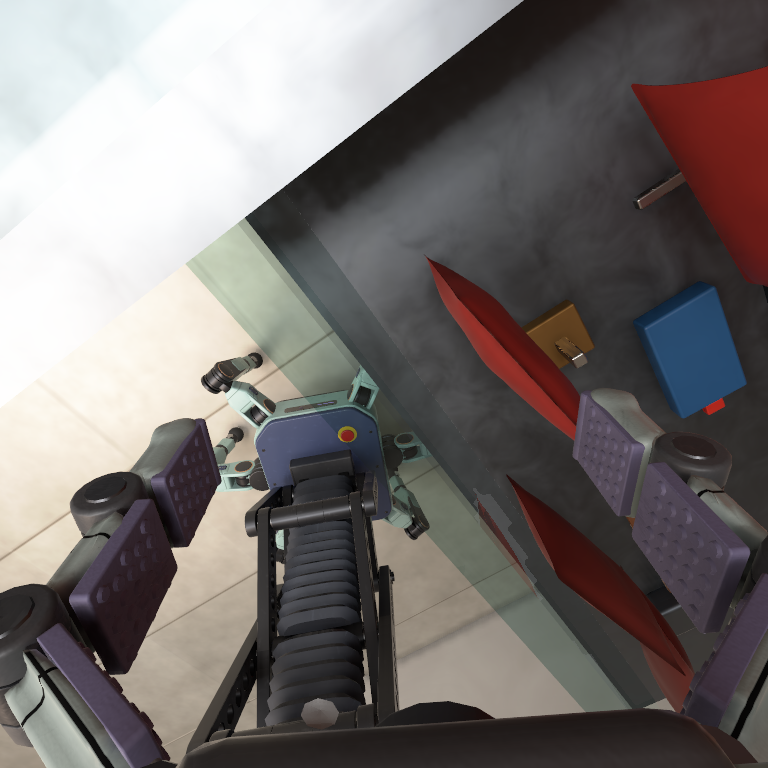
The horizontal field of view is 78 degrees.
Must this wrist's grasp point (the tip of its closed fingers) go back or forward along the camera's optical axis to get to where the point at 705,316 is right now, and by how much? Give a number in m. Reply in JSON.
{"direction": "forward", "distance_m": 0.420}

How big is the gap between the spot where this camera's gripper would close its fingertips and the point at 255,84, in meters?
0.181

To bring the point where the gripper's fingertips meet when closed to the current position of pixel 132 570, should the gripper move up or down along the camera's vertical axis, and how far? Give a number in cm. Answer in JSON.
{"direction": "down", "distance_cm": 2.2}

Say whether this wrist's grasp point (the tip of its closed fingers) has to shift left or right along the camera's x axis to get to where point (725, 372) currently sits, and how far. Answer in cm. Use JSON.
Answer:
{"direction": "right", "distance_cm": 43.0}

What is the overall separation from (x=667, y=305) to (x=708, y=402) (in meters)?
0.154

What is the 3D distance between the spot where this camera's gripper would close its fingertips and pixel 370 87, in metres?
0.174

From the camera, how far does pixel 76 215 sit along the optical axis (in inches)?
9.20

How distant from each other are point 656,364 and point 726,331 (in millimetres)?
85

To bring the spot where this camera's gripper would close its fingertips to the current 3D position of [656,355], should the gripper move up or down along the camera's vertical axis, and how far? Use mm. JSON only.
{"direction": "up", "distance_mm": 50}

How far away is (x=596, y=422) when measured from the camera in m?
0.124

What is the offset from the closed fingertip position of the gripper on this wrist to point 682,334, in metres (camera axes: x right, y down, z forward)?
(0.356, -0.075, 0.429)

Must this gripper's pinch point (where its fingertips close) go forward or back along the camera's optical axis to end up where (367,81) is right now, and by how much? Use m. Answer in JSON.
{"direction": "forward", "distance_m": 0.080}

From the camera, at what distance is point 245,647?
2.598ft

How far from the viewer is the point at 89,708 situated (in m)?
0.064

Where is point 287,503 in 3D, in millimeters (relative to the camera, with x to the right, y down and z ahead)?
(-233, 289, 1140)

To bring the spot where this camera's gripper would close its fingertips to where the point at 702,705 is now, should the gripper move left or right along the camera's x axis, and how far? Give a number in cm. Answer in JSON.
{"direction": "right", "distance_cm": 3.8}

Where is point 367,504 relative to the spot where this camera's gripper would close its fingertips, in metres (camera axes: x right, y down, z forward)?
(-0.035, 0.221, 0.784)

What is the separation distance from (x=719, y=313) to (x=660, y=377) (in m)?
0.099

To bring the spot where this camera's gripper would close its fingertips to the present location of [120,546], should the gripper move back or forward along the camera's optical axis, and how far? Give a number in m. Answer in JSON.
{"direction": "back", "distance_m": 0.048}

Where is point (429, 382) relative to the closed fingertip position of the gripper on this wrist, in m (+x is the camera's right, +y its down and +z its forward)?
(0.055, -0.017, 0.461)
